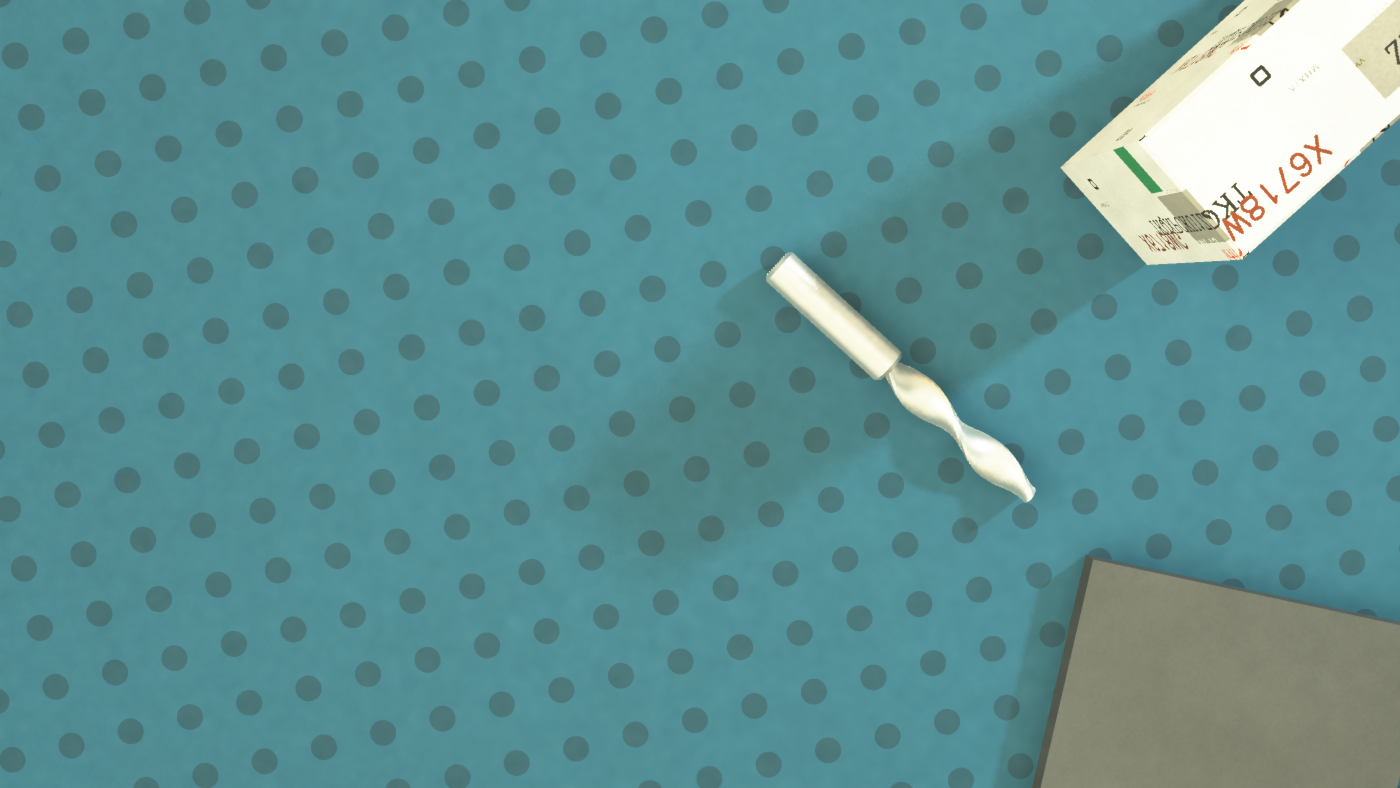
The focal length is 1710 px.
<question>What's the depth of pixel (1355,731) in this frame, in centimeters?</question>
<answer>39.0 centimeters</answer>
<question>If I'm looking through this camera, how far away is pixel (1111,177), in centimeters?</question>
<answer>35.7 centimeters</answer>
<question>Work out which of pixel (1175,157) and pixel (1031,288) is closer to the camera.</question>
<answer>pixel (1175,157)</answer>
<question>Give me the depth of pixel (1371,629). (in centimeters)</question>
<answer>38.9 centimeters</answer>
